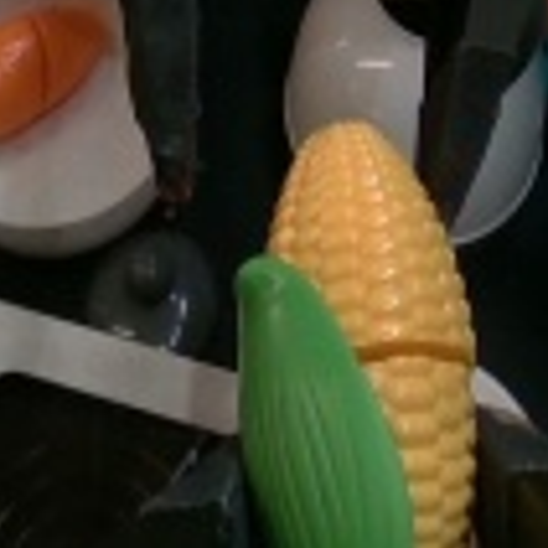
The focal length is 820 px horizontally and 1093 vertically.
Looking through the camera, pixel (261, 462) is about 120 mm away.
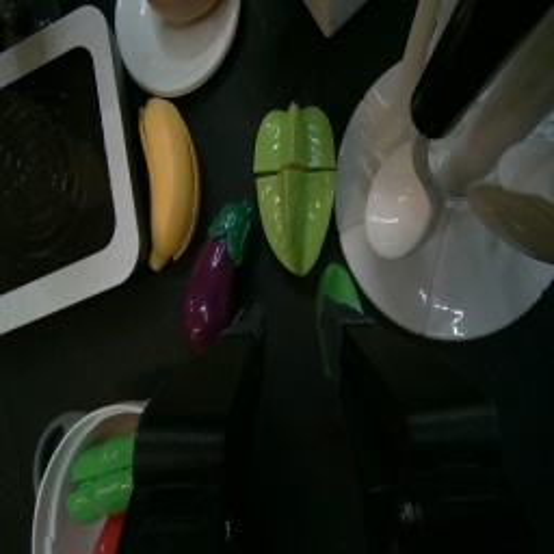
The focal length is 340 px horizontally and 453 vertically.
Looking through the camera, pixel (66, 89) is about 233 mm away.
